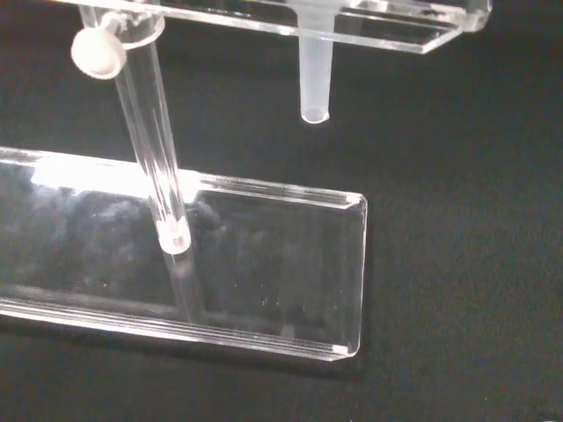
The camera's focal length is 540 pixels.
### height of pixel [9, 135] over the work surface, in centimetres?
0.0 centimeters.

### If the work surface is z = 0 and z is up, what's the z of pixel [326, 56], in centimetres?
13.6 centimeters.

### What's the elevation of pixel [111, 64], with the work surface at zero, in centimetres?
14.6 centimeters.

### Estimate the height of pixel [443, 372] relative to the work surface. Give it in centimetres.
0.0 centimeters.

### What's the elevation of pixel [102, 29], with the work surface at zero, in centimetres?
15.4 centimeters.

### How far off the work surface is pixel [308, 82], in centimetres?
12.6 centimeters.

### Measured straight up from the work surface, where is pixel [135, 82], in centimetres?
12.2 centimeters.

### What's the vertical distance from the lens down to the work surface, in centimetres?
24.6 centimeters.

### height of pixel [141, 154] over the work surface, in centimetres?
8.1 centimeters.

